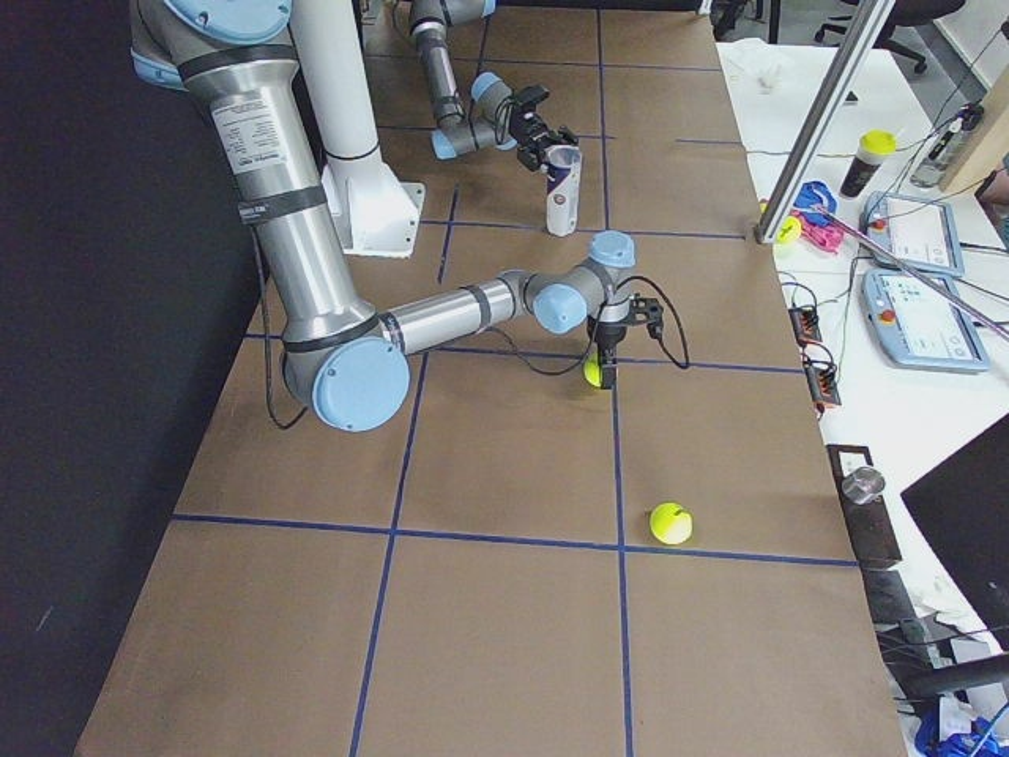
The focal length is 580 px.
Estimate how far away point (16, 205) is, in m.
0.738
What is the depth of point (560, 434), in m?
1.139
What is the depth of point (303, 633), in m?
0.931
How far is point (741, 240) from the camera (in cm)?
144.9
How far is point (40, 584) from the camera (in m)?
0.861
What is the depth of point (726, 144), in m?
1.686
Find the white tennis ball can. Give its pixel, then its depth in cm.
(563, 160), 133.2 cm
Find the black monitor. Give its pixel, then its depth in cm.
(957, 507), 89.5 cm
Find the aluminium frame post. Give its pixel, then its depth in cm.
(863, 43), 103.3 cm
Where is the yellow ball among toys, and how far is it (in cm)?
(790, 231), 154.4 cm
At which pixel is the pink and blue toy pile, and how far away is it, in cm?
(820, 223), 160.9 cm
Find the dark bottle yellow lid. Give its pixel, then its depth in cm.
(874, 144), 156.1 cm
